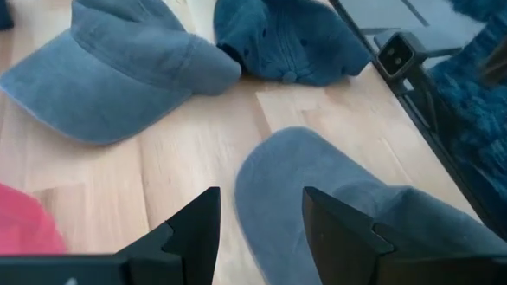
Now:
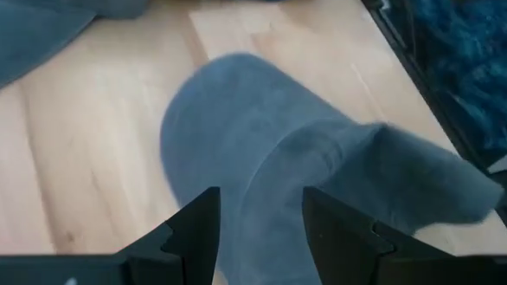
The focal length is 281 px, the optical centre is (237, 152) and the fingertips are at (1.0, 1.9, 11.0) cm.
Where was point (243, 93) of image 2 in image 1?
[301, 157]
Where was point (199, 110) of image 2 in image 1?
[266, 167]
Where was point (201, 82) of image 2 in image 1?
[267, 147]
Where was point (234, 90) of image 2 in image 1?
[295, 154]
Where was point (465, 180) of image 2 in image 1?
[483, 240]
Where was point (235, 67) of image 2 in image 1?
[292, 135]
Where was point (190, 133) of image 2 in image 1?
[260, 184]
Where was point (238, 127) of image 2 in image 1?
[296, 182]
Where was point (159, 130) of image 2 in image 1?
[235, 180]
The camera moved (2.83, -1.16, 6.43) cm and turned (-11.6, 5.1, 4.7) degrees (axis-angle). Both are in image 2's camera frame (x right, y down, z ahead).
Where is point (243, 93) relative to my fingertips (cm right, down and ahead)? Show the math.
Same point in image 1: (301, 157)
Lens distortion: small
Without the rotation = (301, 157) rotated by (11.6, -5.1, -4.7) degrees = (274, 96)
Shift in x = 274 - 243 = 31 px
Pixels from centre = 274 - 237 = 37 px
Depth = (focal length * move right - pixels from centre * move ahead) / shift = (281 * 2.83 - 37 * 6.43) / 31 = (795.23 - 237.91) / 31 = 557.32 / 31 = 18.0 cm
Right of the camera = (x - centre x) * depth / focal length = (243 - 237) * 18.0 / 281 = 0.4 cm
Down from the camera = (y - centre y) * depth / focal length = (93 - 152) * 18.0 / 281 = -3.8 cm
Offset = (right, down, depth) - fingertips = (0.4, -3.8, 18.0) - (1.0, 1.9, 11.0) = (-0.6, -5.7, 7.0) cm
Is that point where the fingertips would close? no
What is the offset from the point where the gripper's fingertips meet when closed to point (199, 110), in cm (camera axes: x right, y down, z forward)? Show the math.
Same point in image 1: (266, 167)
Lens distortion: small
Without the rotation = (266, 167) rotated by (11.6, -5.1, -4.7) degrees = (240, 108)
Shift in x = 240 - 199 = 41 px
Pixels from centre = 240 - 237 = 3 px
Depth = (focal length * move right - pixels from centre * move ahead) / shift = (281 * 2.83 - 3 * 6.43) / 41 = (795.23 - 19.29) / 41 = 775.94 / 41 = 18.9 cm
Right of the camera = (x - centre x) * depth / focal length = (199 - 237) * 18.9 / 281 = -2.6 cm
Down from the camera = (y - centre y) * depth / focal length = (110 - 152) * 18.9 / 281 = -2.8 cm
Offset = (right, down, depth) - fingertips = (-2.6, -2.8, 18.9) - (1.0, 1.9, 11.0) = (-3.6, -4.7, 7.9) cm
Is that point where the fingertips would close? no
